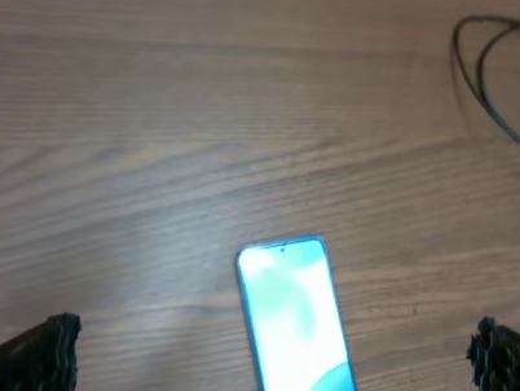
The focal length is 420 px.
With respect to the gripper tips, the lateral displacement of the phone at (289,298) is 7 mm right.
The distance between the lens and the phone at (289,298) is 330 mm.
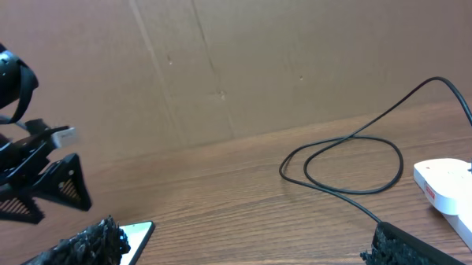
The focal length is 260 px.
With respect to the gripper tips, the lateral displacement of the phone at (139,230) is 179 mm left.
The distance between the lens and the phone at (139,230) is 408 mm.
